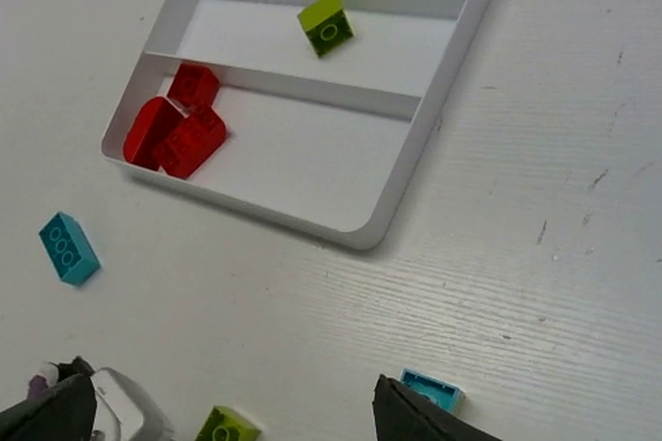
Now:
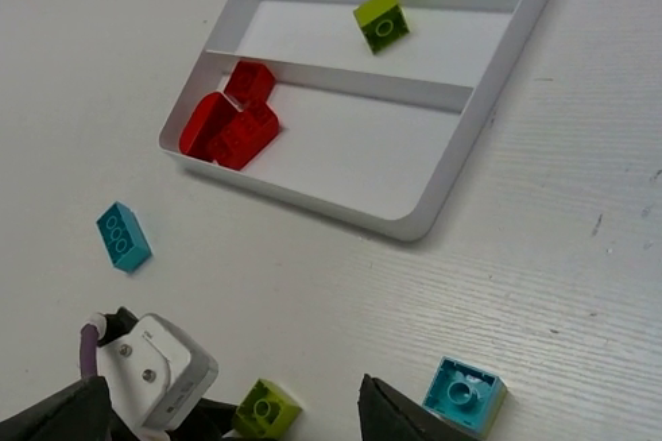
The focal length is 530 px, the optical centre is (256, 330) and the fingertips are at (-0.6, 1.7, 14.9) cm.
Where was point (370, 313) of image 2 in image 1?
[328, 323]
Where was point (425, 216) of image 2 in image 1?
[379, 225]
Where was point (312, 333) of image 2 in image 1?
[270, 347]
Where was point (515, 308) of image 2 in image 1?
[469, 315]
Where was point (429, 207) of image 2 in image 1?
[383, 216]
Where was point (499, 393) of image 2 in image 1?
[458, 400]
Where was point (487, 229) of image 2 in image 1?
[439, 237]
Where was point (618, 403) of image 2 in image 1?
[567, 405]
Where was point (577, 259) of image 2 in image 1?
[525, 266]
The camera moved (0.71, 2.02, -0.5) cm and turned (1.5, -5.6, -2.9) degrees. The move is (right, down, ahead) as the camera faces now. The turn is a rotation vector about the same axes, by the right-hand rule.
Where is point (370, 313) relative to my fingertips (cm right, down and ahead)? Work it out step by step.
Match in image 1: (328, 323)
Lens distortion: small
Corrected for the turn = (328, 323) rotated by (-1.5, 5.6, 2.9) degrees = (382, 342)
Parallax in y = 342 - 313 = 29 px
Pixels from centre = 342 - 330 = 12 px
Depth = (focal length * move down - pixels from centre * move ahead) / parallax = (530 * 2.02 - 12 * (-0.5)) / 29 = (1070.6 - (-6)) / 29 = 1076.6 / 29 = 37.1 cm
Right of the camera = (x - centre x) * depth / focal length = (370 - 256) * 37.1 / 530 = 8.0 cm
Down from the camera = (y - centre y) * depth / focal length = (313 - 330) * 37.1 / 530 = -1.2 cm
From the fingertips = (right, down, depth) - fingertips = (8.0, -1.2, 37.1) - (-0.6, 1.7, 14.9) = (8.6, -2.9, 22.2) cm
Between the fingers? no
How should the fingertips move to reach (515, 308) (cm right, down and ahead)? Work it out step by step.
Match in image 1: (469, 315)
Lens distortion: small
Corrected for the turn = (469, 315) rotated by (-1.5, 5.6, 2.9) degrees = (532, 341)
Parallax in y = 341 - 308 = 33 px
Pixels from centre = 341 - 330 = 11 px
Depth = (focal length * move down - pixels from centre * move ahead) / parallax = (530 * 2.02 - 11 * (-0.5)) / 33 = (1070.6 - (-5.5)) / 33 = 1076.1 / 33 = 32.6 cm
Right of the camera = (x - centre x) * depth / focal length = (515 - 256) * 32.6 / 530 = 15.9 cm
Down from the camera = (y - centre y) * depth / focal length = (308 - 330) * 32.6 / 530 = -1.4 cm
From the fingertips = (right, down, depth) - fingertips = (15.9, -1.4, 32.6) - (-0.6, 1.7, 14.9) = (16.5, -3.1, 17.7) cm
Between the fingers? no
